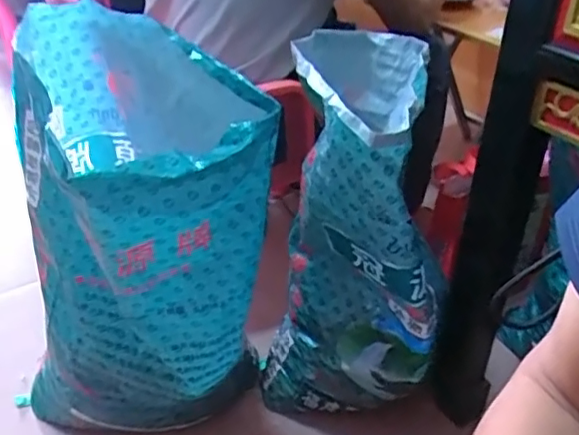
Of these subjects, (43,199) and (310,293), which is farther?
(310,293)

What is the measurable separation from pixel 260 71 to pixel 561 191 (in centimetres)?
53.1

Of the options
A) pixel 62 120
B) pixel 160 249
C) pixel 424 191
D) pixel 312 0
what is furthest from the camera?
pixel 424 191

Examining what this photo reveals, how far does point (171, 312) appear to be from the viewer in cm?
75.8

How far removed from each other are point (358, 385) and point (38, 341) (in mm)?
602

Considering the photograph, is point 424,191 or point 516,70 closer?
point 516,70

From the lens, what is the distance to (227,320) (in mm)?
792

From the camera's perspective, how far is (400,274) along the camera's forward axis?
749mm

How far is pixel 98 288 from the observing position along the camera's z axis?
81.8 cm

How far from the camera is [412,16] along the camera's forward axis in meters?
1.104

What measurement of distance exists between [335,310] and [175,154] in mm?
389

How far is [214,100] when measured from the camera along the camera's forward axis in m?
0.802

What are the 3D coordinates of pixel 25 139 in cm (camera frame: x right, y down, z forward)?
(-32.4, -9.6, 73.0)

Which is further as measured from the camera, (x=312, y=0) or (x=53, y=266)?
(x=312, y=0)

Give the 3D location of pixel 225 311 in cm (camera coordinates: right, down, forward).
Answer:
(-8.4, 12.3, 77.9)

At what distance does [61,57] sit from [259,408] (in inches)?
25.59

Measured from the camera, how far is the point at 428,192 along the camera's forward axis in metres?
1.360

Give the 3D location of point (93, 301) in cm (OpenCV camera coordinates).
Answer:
(-26.9, 11.6, 81.6)

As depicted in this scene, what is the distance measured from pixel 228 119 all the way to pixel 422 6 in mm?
534

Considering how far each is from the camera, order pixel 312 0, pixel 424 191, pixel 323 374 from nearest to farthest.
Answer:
1. pixel 323 374
2. pixel 312 0
3. pixel 424 191

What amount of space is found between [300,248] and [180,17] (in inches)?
18.54

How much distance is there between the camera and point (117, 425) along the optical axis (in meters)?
0.900

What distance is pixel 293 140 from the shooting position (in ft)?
3.743
